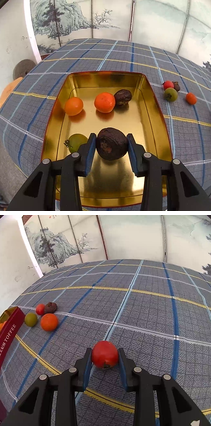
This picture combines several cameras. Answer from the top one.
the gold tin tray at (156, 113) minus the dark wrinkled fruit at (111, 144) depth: 5.5 centimeters.
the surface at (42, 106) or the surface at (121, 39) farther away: The surface at (121, 39).
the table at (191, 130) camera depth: 16.5 centimeters.
